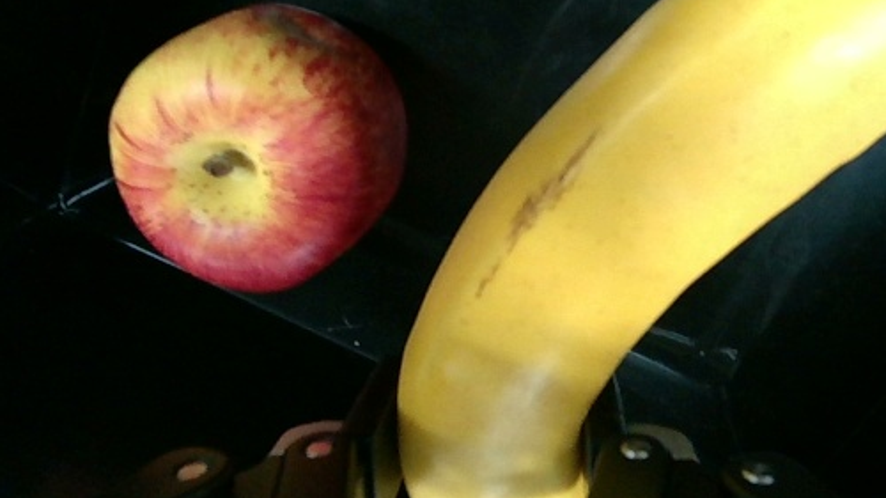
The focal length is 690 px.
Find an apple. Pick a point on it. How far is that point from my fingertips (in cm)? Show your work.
Where the fingertips would meet: at (494, 419), depth: about 16.4 cm
Apple: at (257, 126), depth: about 15.9 cm
Forward = object depth - fingertip depth = 15.9 - 16.4 = -0.5 cm
Right of the fingertips: about -5.5 cm
Down from the fingertips: about -7.0 cm
Straight-line distance = sqrt(forward^2 + right^2 + down^2) = sqrt((-0.5)^2 + (-5.5)^2 + (-7.0)^2) = 8.9 cm
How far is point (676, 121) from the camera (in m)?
0.099
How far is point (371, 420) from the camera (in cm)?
13.0
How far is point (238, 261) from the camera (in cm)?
17.1
